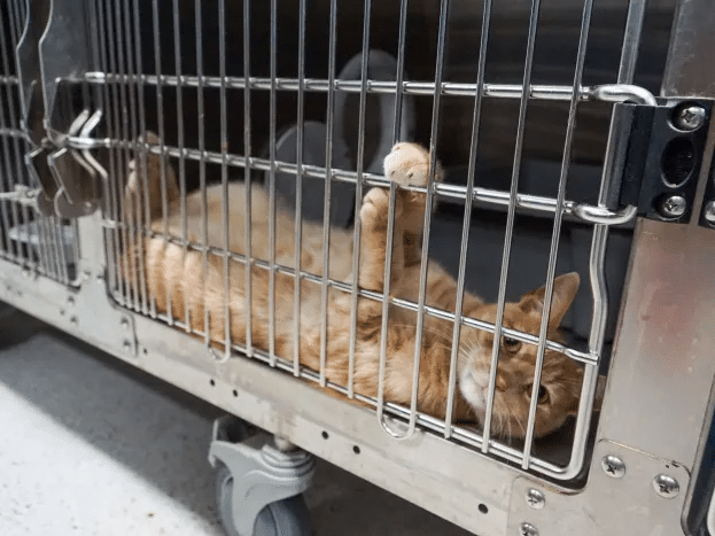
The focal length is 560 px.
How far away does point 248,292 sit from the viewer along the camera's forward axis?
30.8 inches

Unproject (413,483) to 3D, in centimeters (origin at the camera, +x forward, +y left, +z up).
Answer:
(67, -7, -26)

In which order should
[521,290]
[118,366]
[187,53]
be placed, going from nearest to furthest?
[521,290], [187,53], [118,366]

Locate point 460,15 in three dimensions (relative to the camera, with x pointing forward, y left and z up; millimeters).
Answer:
(864, -159, 390)

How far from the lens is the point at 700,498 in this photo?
48 centimetres

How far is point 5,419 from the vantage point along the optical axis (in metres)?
1.24

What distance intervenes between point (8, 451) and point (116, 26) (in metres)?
0.84

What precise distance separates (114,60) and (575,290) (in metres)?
0.75

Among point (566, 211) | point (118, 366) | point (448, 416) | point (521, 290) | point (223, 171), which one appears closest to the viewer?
point (566, 211)

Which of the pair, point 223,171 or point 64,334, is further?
point 64,334

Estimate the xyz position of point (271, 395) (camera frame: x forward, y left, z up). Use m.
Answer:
(0.81, 0.12, -0.18)

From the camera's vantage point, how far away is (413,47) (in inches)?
35.8

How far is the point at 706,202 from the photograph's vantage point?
39cm

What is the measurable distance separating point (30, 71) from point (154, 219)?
0.31 metres

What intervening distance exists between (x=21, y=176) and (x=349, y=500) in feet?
3.05

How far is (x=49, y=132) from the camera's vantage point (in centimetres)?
91

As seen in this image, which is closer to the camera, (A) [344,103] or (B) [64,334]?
(A) [344,103]

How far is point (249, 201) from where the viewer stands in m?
0.74

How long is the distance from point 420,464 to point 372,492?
1.48ft

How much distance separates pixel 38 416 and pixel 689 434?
1286 mm

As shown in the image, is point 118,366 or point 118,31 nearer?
point 118,31

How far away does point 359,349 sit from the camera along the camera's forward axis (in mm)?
719

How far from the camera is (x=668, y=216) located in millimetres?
400
